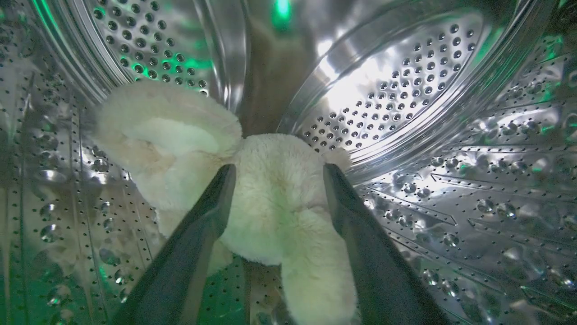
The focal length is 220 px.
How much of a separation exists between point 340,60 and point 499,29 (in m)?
0.201

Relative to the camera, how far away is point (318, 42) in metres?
0.264

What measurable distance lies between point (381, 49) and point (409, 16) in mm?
47

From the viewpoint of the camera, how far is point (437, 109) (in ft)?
1.003

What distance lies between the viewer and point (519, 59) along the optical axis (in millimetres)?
249

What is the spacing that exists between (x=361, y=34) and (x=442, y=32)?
0.331 feet

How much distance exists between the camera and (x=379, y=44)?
27.9 centimetres

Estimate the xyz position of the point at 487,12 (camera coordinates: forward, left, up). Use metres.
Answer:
(0.251, -0.248, 0.177)

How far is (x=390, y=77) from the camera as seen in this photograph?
0.290m

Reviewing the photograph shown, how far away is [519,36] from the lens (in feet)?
0.818

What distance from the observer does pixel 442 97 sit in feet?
0.951

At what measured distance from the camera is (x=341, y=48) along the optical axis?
27.4cm

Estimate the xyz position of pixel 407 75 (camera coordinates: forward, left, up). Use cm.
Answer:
(28.6, -16.3, 10.8)

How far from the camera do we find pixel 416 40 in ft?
0.895

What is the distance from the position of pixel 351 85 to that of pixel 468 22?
0.515ft

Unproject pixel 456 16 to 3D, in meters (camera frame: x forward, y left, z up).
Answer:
(0.254, -0.210, 0.172)
